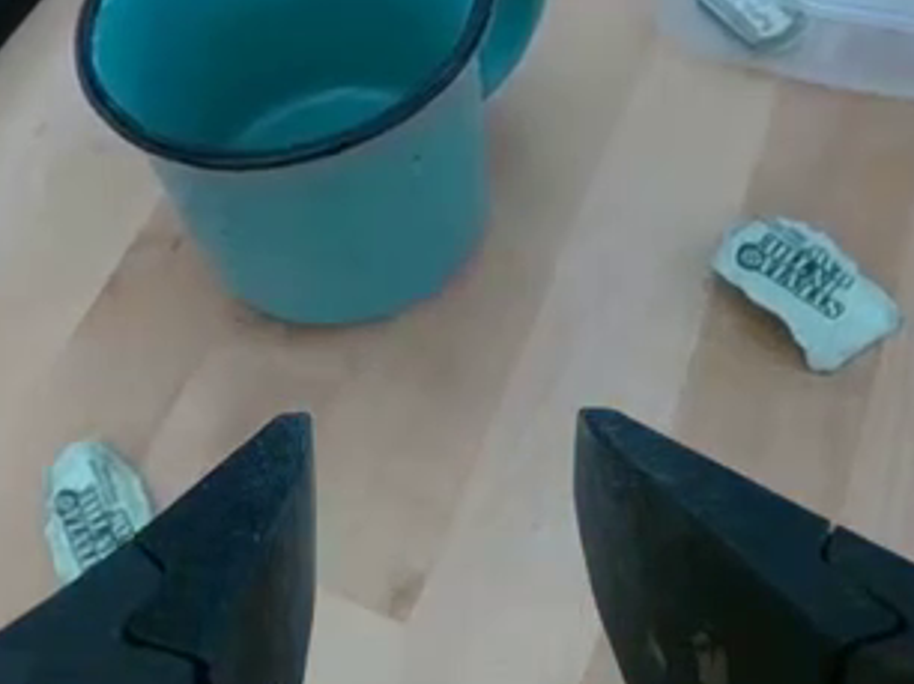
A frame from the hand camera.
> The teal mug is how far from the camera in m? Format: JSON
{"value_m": 0.339}
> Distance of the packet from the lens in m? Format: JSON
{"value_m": 0.280}
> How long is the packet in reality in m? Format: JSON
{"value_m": 0.049}
